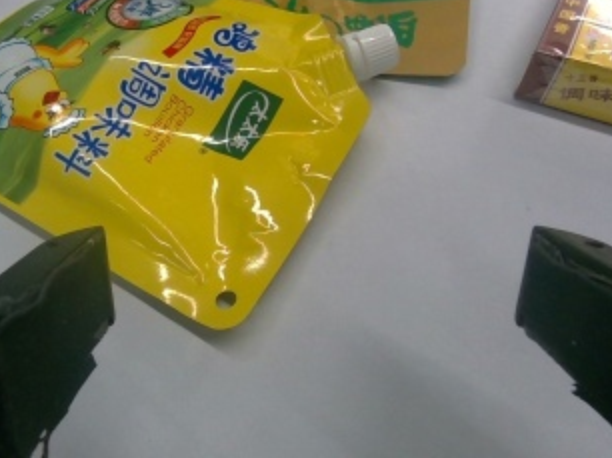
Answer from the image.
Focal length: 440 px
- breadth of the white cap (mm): 22
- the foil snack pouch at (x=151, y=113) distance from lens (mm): 178
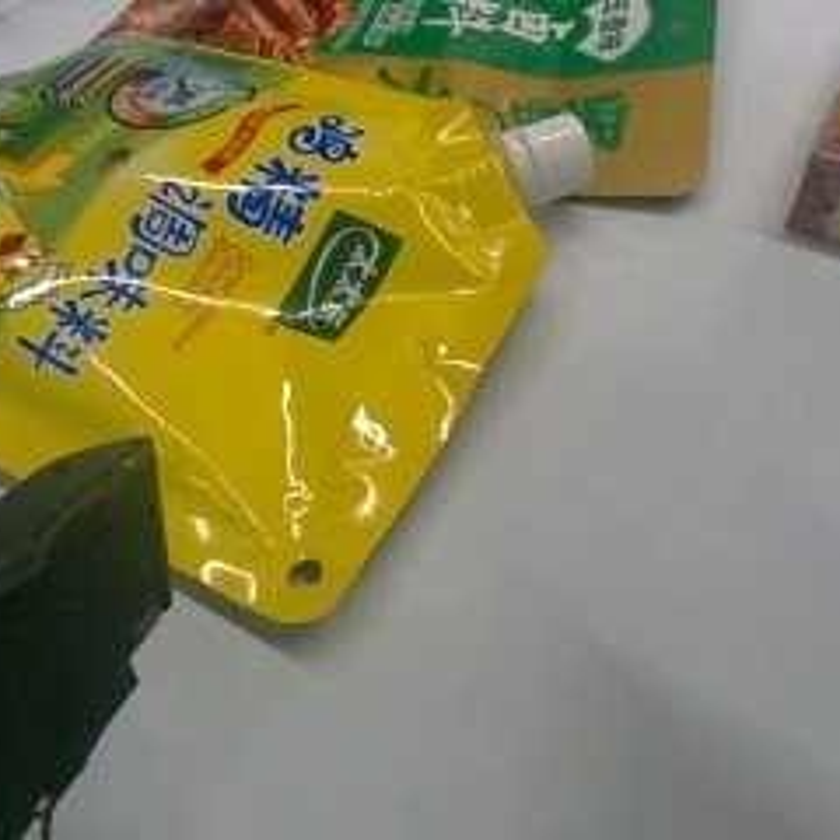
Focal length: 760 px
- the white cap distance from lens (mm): 197
